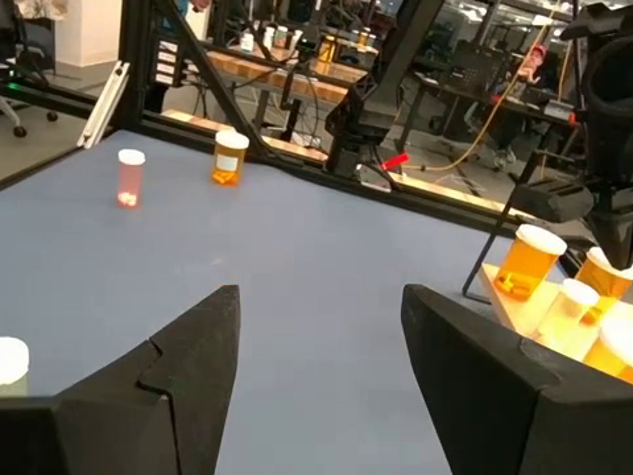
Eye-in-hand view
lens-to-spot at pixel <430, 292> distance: 101 millimetres
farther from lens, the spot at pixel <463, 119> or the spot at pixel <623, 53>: The spot at pixel <463, 119>
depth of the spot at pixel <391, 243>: 579 millimetres
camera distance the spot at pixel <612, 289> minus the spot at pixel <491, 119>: -3029 millimetres
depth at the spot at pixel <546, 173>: 382 millimetres
